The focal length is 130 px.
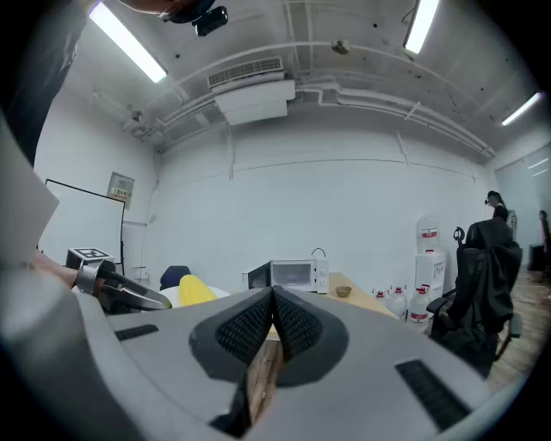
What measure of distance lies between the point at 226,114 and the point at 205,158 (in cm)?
72.7

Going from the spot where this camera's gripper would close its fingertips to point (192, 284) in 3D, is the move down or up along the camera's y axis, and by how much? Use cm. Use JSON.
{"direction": "down", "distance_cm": 5.2}

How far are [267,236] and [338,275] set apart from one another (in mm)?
857

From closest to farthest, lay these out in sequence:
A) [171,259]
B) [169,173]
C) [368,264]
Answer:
[368,264] → [171,259] → [169,173]

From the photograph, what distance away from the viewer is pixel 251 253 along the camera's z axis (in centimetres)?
144.0

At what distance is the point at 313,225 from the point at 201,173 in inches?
67.25

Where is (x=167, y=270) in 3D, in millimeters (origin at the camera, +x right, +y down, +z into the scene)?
(-1379, 631, 1316)

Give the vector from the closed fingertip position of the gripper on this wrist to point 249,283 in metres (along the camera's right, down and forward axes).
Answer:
(-0.115, 0.236, 0.456)

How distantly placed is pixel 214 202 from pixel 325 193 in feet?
4.524

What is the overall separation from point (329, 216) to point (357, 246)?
457 mm

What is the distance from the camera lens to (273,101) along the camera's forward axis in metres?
1.192

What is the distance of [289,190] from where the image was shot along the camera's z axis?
146.0 cm

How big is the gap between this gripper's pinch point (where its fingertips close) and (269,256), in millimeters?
1341

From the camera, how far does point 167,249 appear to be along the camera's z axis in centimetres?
166.1

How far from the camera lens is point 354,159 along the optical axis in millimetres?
1378

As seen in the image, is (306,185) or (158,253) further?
(158,253)

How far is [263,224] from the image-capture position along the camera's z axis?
146.1 centimetres

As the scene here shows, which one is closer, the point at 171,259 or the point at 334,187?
the point at 334,187

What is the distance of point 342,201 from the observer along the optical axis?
134.7 cm

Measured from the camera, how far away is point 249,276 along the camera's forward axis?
0.572 meters

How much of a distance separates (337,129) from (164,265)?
326.4 cm

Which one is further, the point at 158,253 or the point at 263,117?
the point at 158,253

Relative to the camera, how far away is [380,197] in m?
1.270

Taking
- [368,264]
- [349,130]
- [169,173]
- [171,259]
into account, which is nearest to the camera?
[368,264]

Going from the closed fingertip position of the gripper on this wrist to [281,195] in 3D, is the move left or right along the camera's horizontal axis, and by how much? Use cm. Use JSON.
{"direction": "right", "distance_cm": 7.9}

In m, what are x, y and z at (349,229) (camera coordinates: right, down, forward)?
(0.806, 0.088, 1.298)

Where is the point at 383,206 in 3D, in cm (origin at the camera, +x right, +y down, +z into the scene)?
(125.5, -17.7, 125.4)
